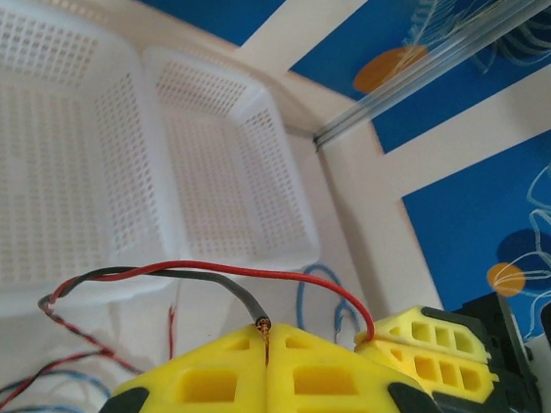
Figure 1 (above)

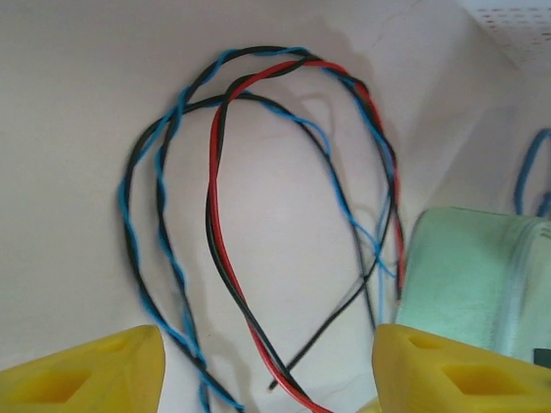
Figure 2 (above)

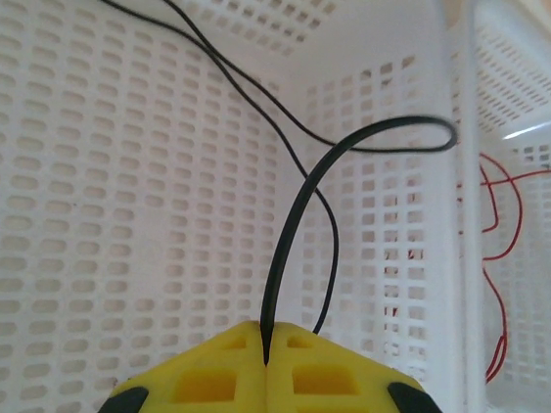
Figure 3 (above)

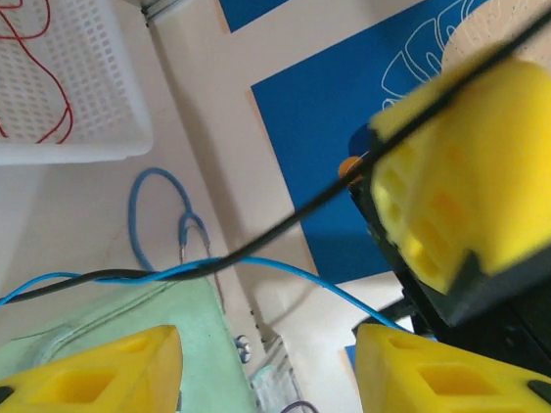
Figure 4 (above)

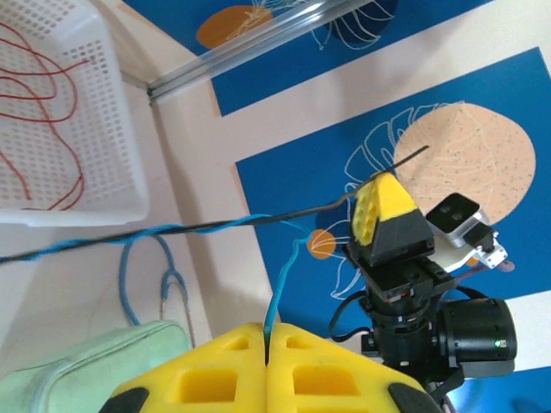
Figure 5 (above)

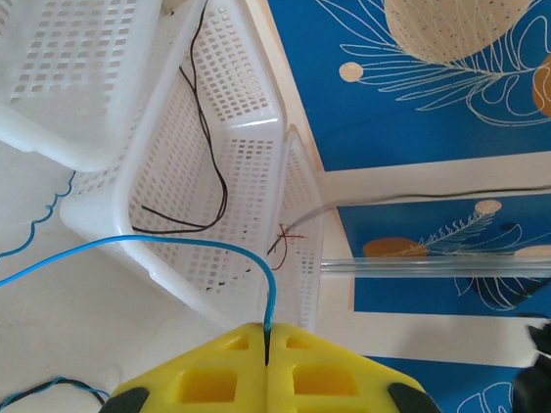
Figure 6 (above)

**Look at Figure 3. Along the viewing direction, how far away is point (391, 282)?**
22.1 cm

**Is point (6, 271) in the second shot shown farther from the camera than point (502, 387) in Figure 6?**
no

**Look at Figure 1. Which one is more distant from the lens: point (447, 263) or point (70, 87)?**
point (447, 263)

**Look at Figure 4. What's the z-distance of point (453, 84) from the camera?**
7.3 cm

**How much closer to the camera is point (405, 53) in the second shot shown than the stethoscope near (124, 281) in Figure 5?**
29.7 cm

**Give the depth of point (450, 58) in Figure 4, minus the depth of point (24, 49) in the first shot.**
16.1 cm

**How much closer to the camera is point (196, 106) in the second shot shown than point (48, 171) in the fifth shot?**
33.2 cm

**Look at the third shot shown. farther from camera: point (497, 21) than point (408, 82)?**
yes

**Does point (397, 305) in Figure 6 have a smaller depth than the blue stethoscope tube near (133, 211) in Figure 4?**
no

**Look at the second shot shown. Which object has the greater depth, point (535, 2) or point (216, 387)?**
point (535, 2)

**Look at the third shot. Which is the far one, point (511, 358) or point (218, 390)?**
point (511, 358)

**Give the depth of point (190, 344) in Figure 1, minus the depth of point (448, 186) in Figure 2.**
13.6 cm

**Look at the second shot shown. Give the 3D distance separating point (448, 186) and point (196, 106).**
28.0 cm

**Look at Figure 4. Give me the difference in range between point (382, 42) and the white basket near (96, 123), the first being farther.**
19.8 cm

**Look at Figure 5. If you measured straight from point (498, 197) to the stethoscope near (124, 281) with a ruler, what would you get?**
66.8 cm

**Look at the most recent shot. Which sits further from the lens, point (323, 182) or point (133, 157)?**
point (323, 182)

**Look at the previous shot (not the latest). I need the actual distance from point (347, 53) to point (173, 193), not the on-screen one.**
46.9 cm

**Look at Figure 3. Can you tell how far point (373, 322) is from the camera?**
22.5 cm

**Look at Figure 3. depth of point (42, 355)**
17.3 cm

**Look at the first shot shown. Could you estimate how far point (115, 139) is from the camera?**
50.5 cm

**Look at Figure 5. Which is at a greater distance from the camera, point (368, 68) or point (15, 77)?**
point (368, 68)

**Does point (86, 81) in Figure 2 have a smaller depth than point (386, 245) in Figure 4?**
no

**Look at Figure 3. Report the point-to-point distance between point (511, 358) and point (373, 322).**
27.2 cm

